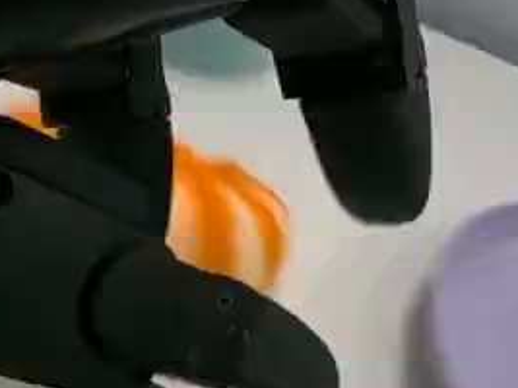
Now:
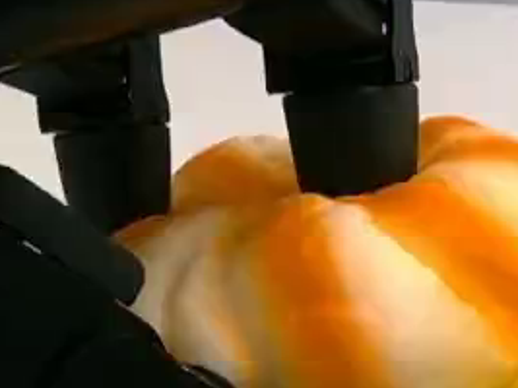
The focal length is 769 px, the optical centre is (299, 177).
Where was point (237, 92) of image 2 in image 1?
out of view
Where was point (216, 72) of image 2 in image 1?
out of view
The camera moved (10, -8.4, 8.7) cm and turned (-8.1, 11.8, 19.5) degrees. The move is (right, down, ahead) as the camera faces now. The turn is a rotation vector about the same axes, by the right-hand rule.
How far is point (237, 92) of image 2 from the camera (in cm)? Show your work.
In image 1: out of view, so can't triangulate
Depth ≈ 36.5 cm
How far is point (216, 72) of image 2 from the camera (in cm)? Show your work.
In image 1: out of view, so can't triangulate
Depth ≈ 37.5 cm
